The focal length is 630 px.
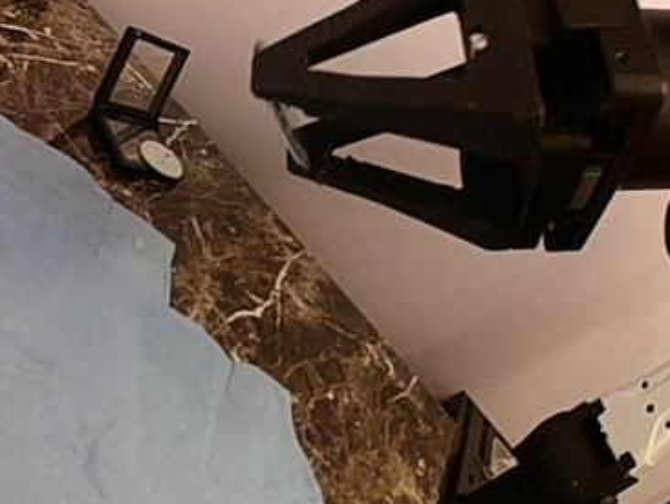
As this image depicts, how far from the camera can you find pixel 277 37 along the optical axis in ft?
2.193

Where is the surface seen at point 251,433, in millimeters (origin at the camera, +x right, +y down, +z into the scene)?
(-50, 109, 366)

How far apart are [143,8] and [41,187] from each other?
0.439 metres

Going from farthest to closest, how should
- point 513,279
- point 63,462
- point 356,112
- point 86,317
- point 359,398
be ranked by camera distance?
point 513,279, point 359,398, point 86,317, point 63,462, point 356,112

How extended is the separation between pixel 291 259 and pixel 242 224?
61mm

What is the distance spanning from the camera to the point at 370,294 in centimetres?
70.9

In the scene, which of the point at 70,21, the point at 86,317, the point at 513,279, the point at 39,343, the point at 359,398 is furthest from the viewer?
the point at 513,279

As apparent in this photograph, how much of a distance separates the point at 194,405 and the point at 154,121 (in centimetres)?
28.3

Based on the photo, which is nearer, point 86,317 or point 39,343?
point 39,343

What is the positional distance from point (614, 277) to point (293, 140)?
20.47 inches

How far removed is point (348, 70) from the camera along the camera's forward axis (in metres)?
0.674

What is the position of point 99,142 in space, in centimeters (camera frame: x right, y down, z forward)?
(-18.2, -8.7, 46.3)

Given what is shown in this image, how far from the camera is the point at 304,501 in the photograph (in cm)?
35.8

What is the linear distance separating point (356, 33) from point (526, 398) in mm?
597

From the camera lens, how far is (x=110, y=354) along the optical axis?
31.8cm

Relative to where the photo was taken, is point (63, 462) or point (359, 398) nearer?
point (63, 462)

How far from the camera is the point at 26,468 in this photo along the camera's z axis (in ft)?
0.768

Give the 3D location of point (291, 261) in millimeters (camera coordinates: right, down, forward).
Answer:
(-40, 8, 583)

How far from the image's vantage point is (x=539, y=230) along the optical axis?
0.191m

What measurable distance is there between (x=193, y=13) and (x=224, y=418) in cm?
51.5

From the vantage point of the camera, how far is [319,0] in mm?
647

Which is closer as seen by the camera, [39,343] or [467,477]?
[39,343]

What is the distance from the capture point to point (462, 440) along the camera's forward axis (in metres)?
0.596
